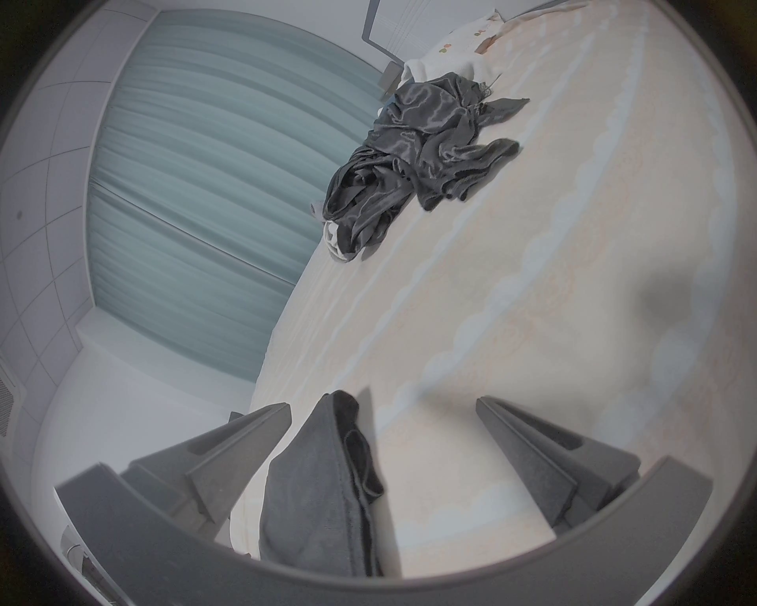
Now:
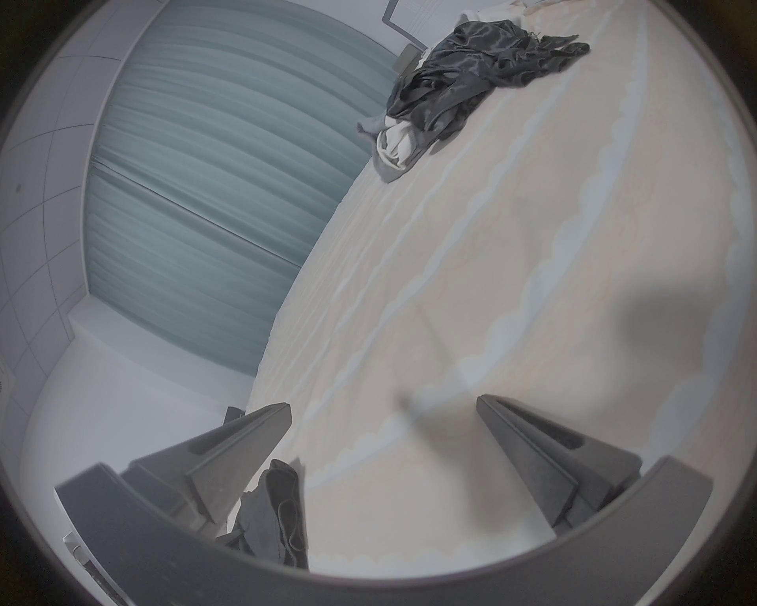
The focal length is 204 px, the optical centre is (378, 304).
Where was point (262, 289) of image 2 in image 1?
[260, 305]
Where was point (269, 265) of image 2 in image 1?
[266, 283]
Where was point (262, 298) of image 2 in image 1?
[260, 312]
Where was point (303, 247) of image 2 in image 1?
[297, 266]
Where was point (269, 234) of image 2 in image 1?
[264, 255]
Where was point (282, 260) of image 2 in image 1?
[277, 279]
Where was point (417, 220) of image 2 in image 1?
[331, 344]
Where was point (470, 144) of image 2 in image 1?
[372, 281]
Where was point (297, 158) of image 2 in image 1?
[287, 183]
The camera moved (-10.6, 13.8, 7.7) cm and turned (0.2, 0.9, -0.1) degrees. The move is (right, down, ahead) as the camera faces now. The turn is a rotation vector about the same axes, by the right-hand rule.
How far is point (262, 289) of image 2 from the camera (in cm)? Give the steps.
In image 1: (260, 305)
Lens distortion: too large to triangulate
Depth ≈ 162.1 cm
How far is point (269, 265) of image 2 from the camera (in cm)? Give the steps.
In image 1: (266, 283)
Lens distortion: too large to triangulate
Depth ≈ 151.5 cm
